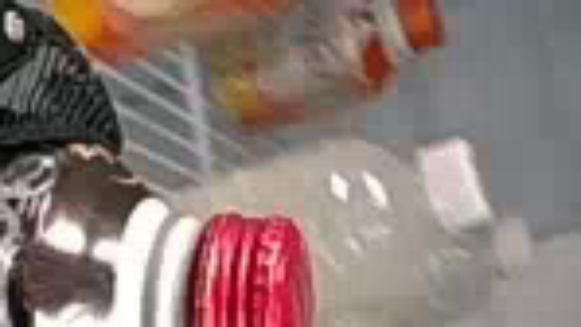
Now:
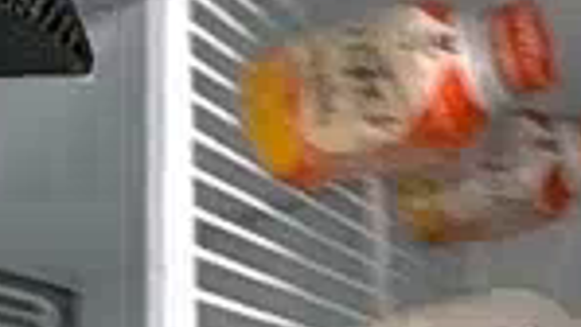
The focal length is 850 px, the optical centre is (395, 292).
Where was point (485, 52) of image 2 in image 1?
out of view
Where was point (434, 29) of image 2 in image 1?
out of view
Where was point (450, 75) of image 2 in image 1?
out of view
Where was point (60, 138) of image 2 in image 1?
out of view
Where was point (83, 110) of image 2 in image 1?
out of view
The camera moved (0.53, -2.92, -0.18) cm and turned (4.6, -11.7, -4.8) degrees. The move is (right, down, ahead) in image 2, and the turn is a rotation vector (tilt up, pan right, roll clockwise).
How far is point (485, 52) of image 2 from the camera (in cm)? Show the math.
Match in image 1: out of view, so can't triangulate
Estimated depth ≈ 33.8 cm
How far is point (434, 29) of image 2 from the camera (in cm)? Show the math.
Match in image 1: out of view, so can't triangulate
Estimated depth ≈ 33.5 cm
